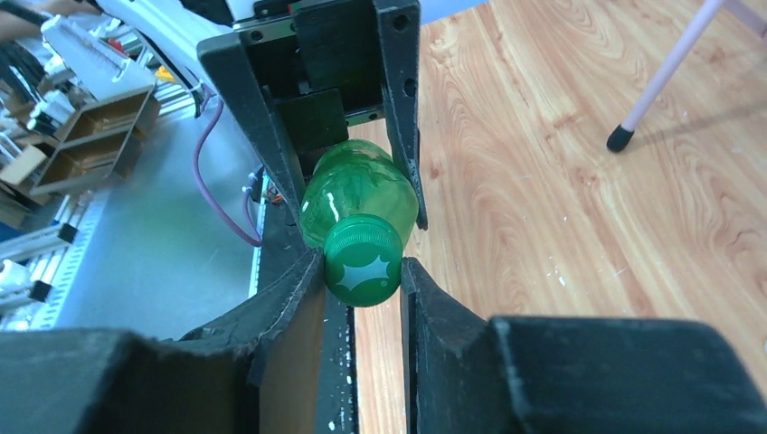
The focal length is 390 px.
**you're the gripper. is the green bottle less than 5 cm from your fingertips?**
Yes.

